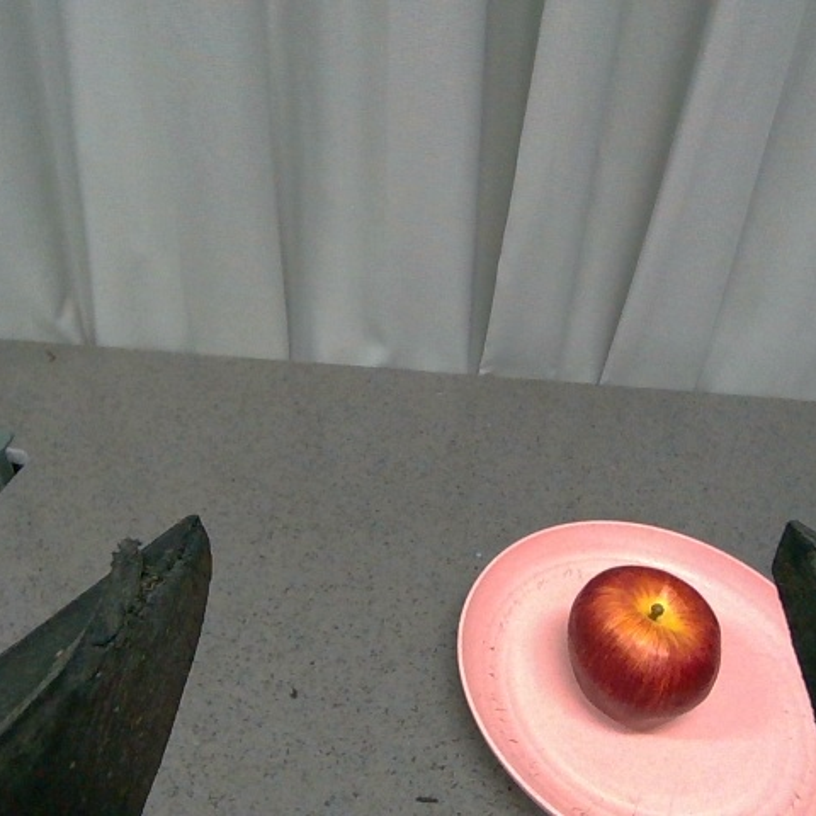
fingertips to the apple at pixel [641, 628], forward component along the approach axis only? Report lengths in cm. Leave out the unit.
17.1
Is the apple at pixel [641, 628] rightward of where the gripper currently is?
Yes.
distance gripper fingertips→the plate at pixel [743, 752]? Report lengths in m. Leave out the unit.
0.357
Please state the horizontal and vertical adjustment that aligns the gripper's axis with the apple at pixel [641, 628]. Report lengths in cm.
right by 10.3; down by 20.3
